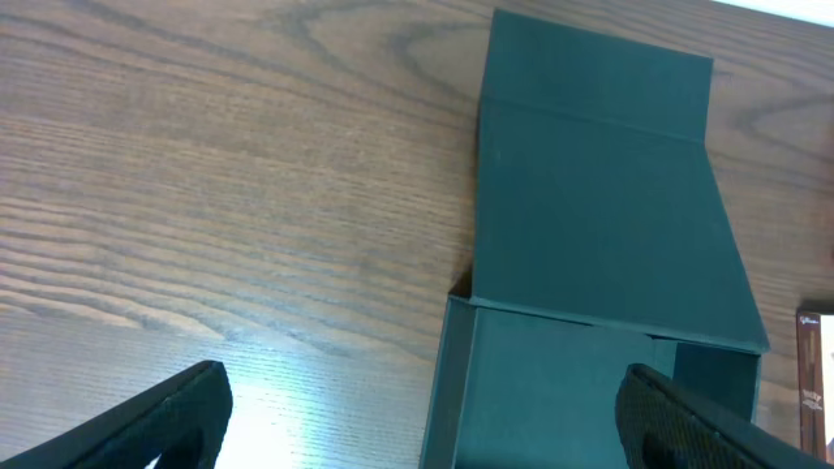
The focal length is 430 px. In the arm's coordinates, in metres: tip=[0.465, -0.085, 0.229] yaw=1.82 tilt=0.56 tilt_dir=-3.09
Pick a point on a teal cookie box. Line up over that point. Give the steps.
Teal cookie box: pixel (603, 288)
Where the gripper would land: (380, 306)
Gap right in the picture ≈ 0.140 m
Gap up in the picture ≈ 0.017 m
Picture right, in the arm's axes = (cos(yaw), sin(yaw)) = (cos(1.82), sin(1.82)) = (-0.247, 0.969)
Picture up, in the arm's axes = (-sin(yaw), cos(yaw)) = (-0.969, -0.247)
Move = gap right × picture right + gap up × picture up = 0.140 × (-0.247, 0.969) + 0.017 × (-0.969, -0.247) = (-0.051, 0.131) m
Target = tip + move = (0.465, -0.085) + (-0.051, 0.131) = (0.414, 0.046) m
Distance to move = √((-0.051)² + 0.131²) = 0.141 m
Lined up to begin with (within 0.02 m)? 0.141 ≥ 0.02, so no
